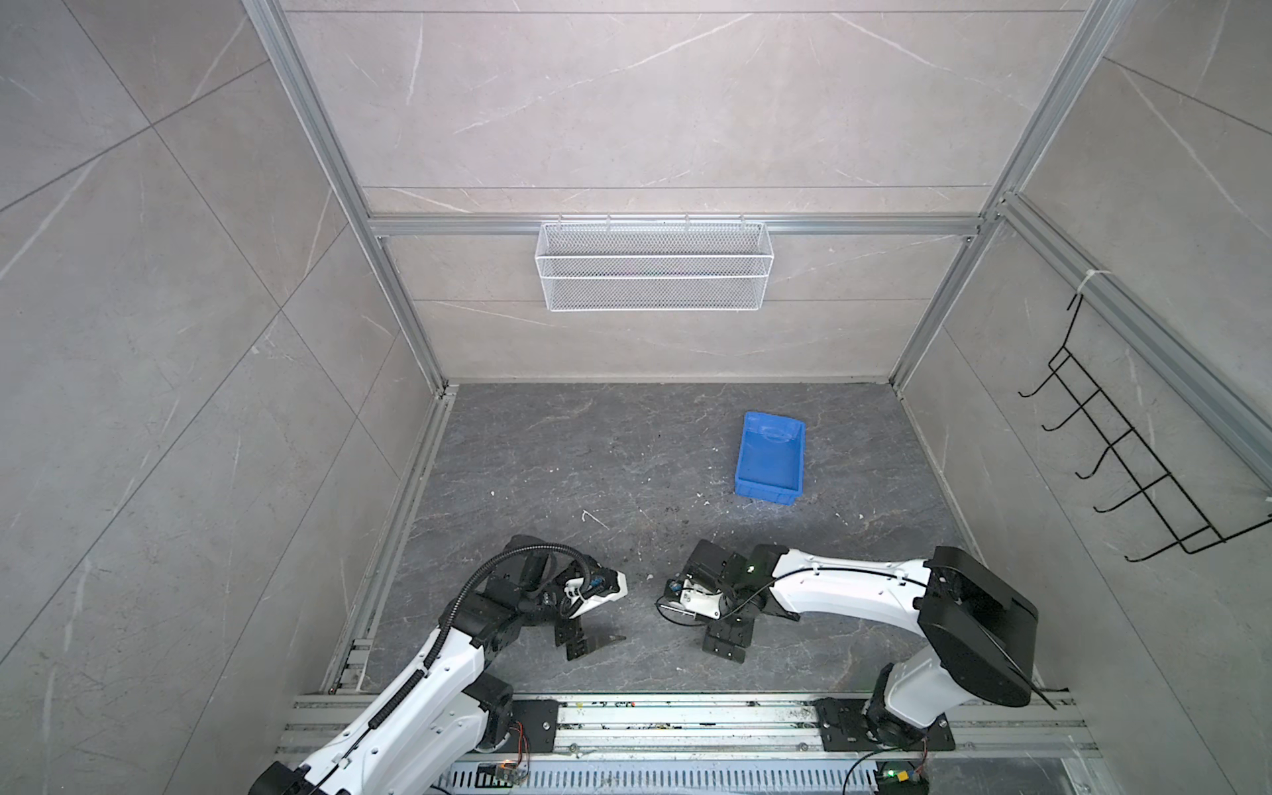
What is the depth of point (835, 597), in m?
0.54
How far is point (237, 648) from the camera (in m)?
0.67
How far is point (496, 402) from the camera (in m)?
1.19
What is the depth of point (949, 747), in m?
0.73
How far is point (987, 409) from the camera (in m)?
0.97
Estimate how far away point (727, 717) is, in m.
0.77
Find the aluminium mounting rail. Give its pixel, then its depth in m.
(653, 728), 0.761 m
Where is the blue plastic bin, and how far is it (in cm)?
(770, 448), 109.9 cm
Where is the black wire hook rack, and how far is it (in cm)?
(1125, 466), 68.0 cm
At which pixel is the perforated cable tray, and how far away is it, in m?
(947, 776), 0.710 m
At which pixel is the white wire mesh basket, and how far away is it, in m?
(577, 275), 0.959 m
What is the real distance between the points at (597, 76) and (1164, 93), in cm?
78.4
